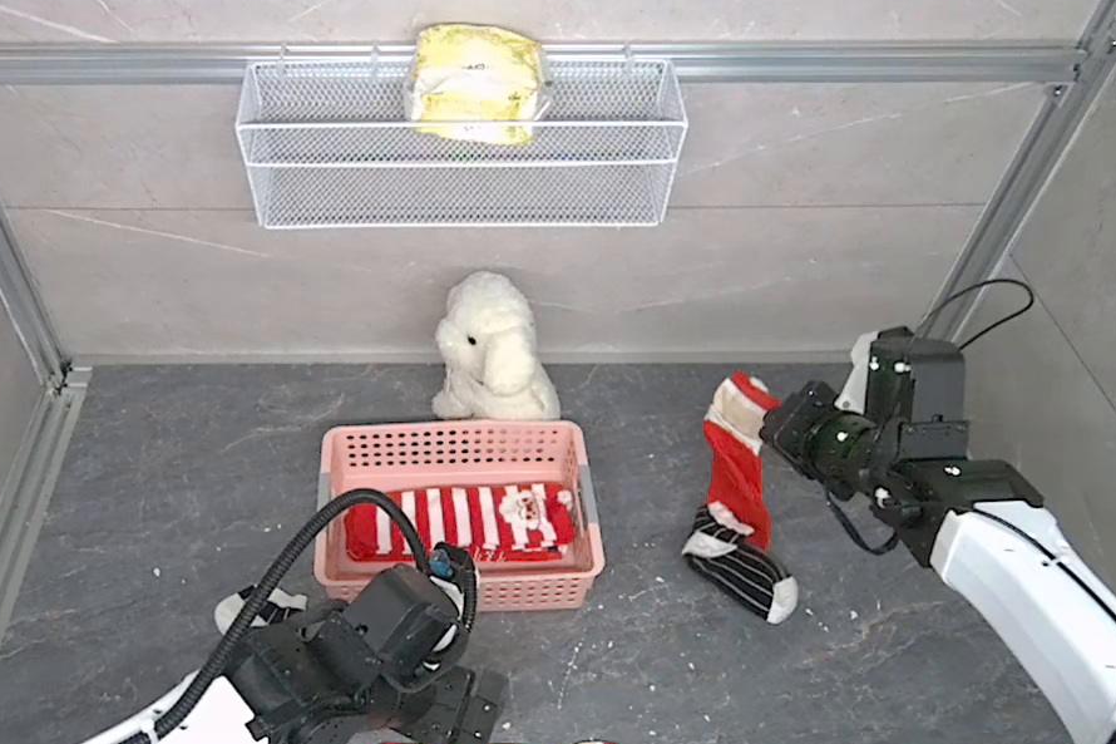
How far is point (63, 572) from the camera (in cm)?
102.8
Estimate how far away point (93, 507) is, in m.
1.094
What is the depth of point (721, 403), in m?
0.930
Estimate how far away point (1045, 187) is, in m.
1.033
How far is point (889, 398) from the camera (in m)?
0.670
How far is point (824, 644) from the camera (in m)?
0.969
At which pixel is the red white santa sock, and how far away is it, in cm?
(482, 518), 102.2 cm
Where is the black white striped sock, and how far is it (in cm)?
(232, 609), 98.5 cm
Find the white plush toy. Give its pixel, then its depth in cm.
(485, 335), 98.3 cm
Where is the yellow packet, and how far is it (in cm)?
(470, 83), 87.6 cm
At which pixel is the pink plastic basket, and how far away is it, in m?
(352, 454), 1.077 m
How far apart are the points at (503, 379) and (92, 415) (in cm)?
55.9
